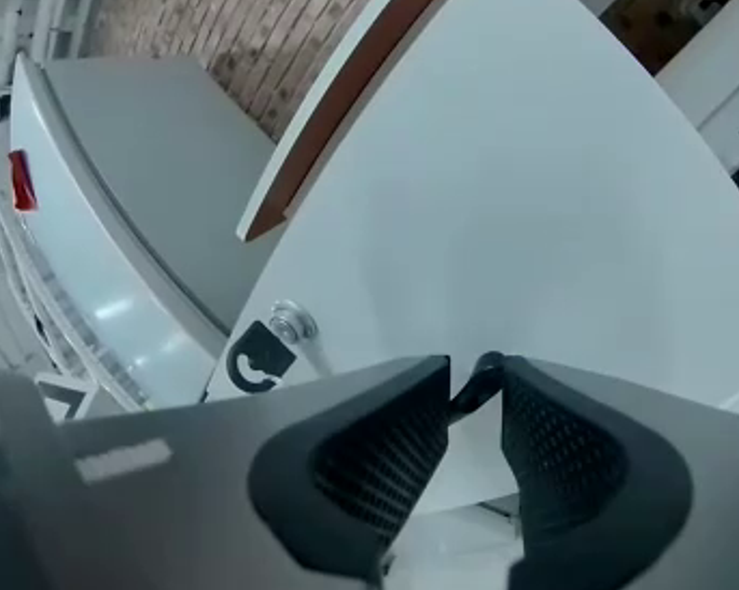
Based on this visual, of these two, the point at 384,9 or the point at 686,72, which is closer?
the point at 384,9

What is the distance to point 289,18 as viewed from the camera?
736 mm

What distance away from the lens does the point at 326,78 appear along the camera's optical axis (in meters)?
0.216

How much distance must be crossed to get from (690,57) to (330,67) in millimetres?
672

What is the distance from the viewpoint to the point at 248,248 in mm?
706

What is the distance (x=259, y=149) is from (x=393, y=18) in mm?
786

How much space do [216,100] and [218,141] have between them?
19.3cm

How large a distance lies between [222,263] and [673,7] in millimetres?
1100

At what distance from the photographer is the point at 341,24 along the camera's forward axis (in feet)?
2.251

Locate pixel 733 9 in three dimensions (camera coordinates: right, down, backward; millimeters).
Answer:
(643, -500, -191)

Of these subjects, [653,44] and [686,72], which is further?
[653,44]

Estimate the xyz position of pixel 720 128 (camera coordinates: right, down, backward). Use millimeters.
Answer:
(740, -319, -369)

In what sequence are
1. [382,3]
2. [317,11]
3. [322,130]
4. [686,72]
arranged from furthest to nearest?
1. [317,11]
2. [686,72]
3. [322,130]
4. [382,3]

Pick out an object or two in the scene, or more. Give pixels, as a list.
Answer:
- small round lock (287, 328)

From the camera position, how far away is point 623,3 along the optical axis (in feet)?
1.176

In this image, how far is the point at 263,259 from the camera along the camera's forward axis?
71.1 cm

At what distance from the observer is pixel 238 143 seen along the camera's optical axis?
2.779 feet

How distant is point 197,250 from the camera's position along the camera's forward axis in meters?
0.635
